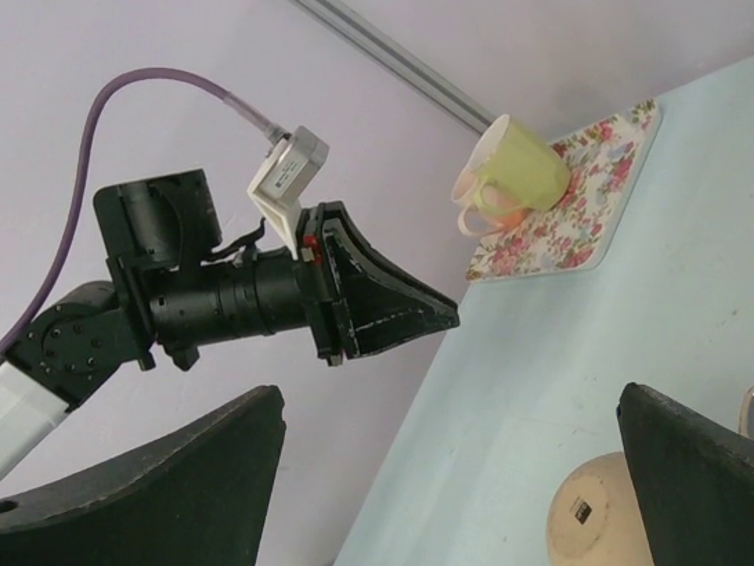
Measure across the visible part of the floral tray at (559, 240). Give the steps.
Actual size ≈ 24.5 cm
Edge pixels: (521, 276), (653, 101)
Size in pixels = √((653 - 521)² + (276 - 101)²) = 219 px
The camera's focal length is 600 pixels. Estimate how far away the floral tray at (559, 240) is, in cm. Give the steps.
Distance from the camera = focal length × actual size / size in pixels = 600 × 24.5 / 219 = 67.1 cm
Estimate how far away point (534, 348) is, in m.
0.642
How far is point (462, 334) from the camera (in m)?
0.817
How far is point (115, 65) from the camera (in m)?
0.736
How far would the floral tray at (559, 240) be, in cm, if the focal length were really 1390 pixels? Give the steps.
Distance from the camera = focal length × actual size / size in pixels = 1390 × 24.5 / 219 = 155.5 cm
